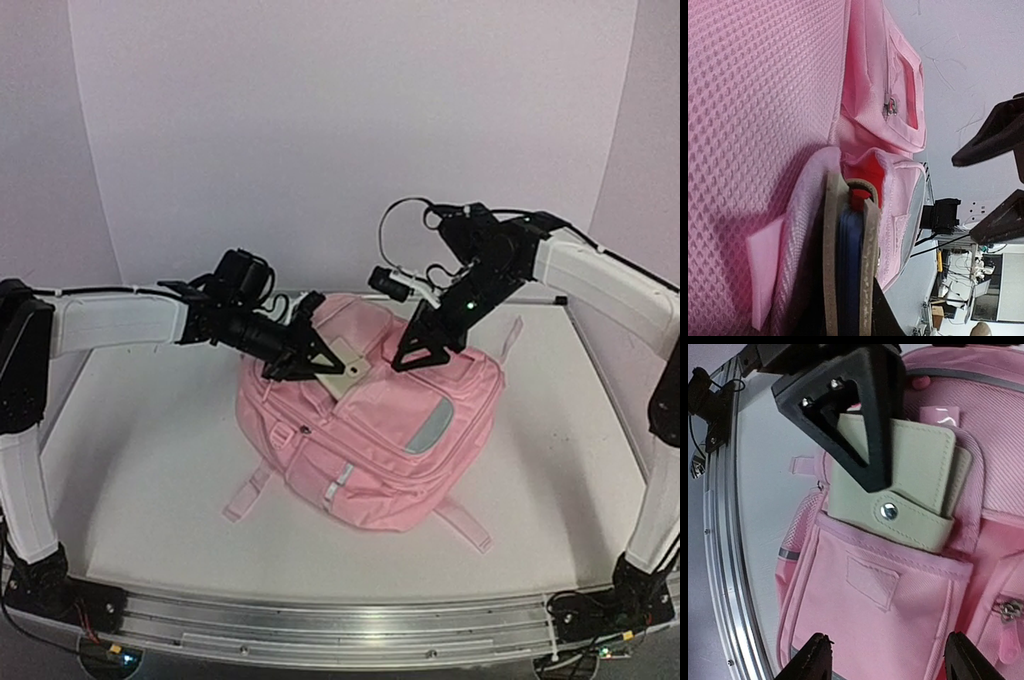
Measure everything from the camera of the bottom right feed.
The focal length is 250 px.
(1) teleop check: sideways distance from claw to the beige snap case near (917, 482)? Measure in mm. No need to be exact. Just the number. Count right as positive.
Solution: 13
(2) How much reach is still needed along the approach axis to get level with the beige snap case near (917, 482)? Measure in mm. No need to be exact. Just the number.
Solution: 68
